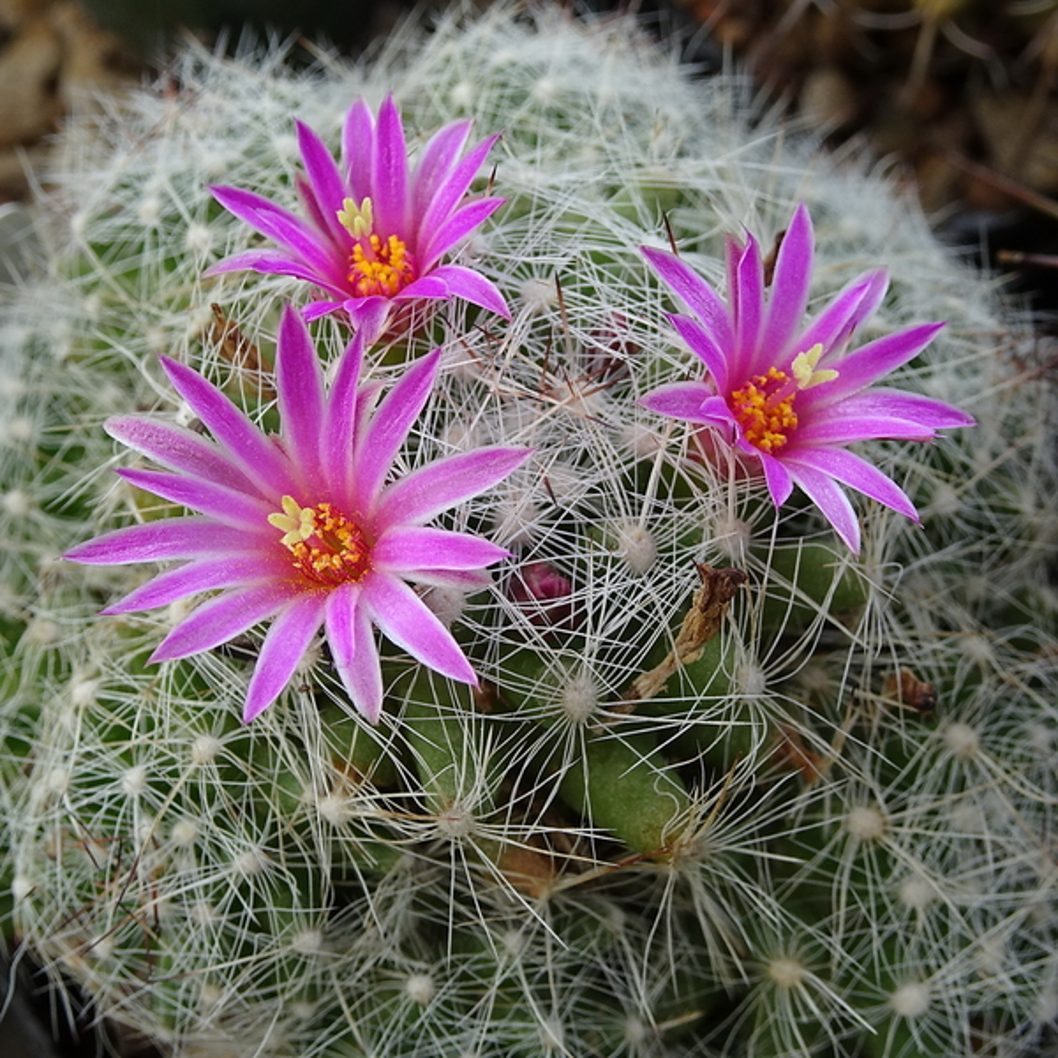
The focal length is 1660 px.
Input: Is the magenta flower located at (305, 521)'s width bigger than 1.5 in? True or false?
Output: False
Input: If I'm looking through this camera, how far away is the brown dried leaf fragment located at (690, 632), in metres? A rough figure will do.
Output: Its depth is about 0.08 m.
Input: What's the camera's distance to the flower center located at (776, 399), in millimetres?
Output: 82 mm or so.
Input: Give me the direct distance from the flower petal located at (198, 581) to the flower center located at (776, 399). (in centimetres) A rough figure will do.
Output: Straight line: 3 cm.
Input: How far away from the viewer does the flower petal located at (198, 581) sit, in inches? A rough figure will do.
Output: I'd say 3 in.
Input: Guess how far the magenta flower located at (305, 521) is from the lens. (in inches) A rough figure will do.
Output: Depth: 3 in.
